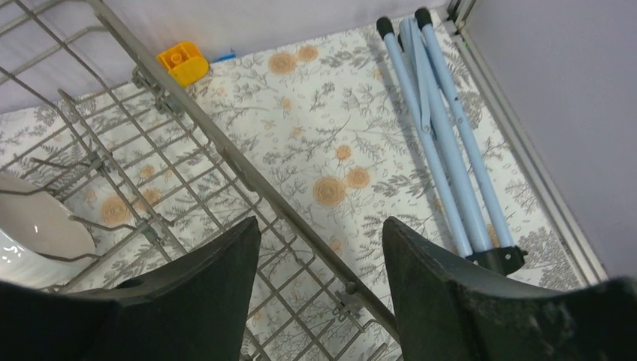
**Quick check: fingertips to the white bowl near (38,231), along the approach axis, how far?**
0.079 meters

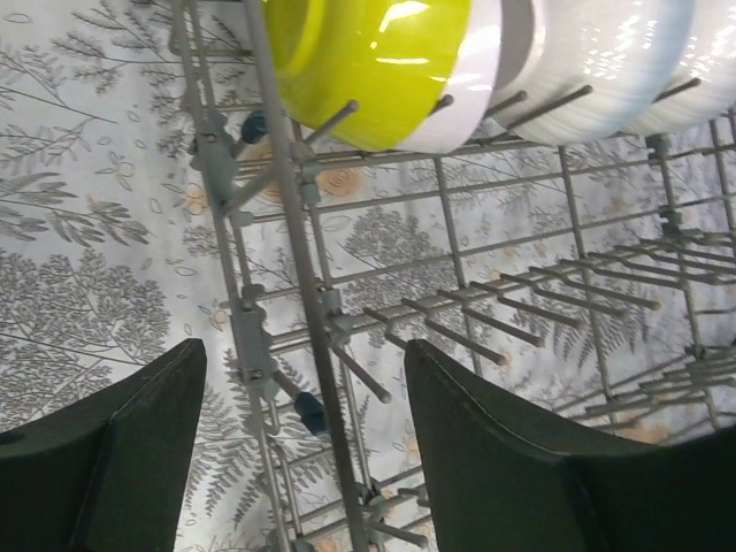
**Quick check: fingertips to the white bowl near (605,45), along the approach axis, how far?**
0.146 meters

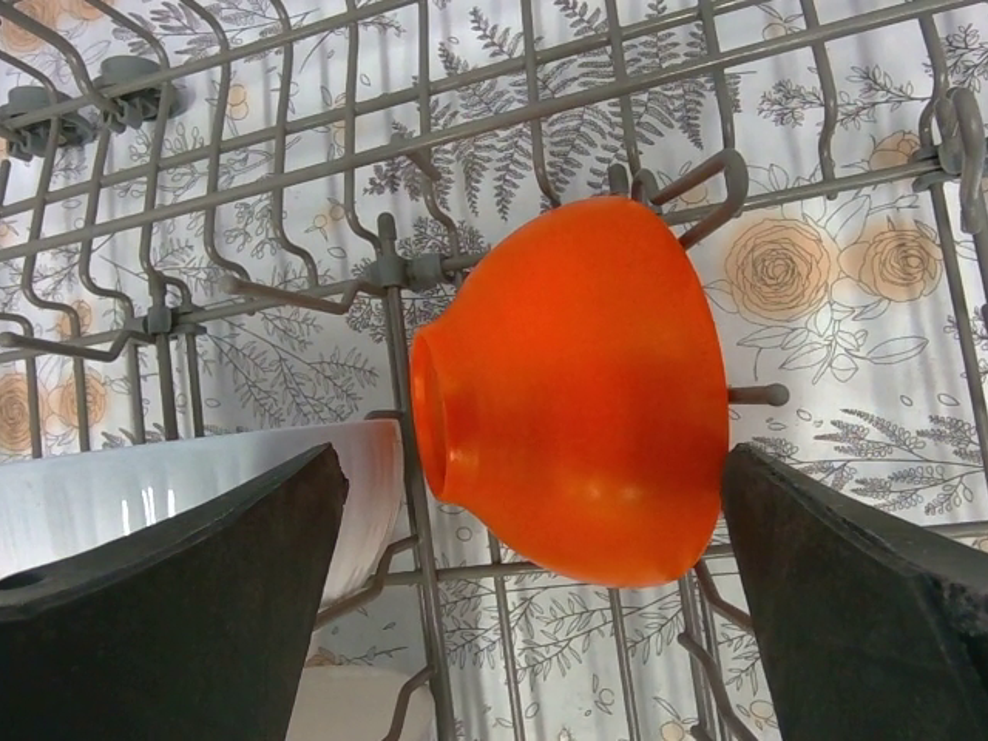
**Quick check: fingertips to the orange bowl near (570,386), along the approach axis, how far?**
0.021 meters

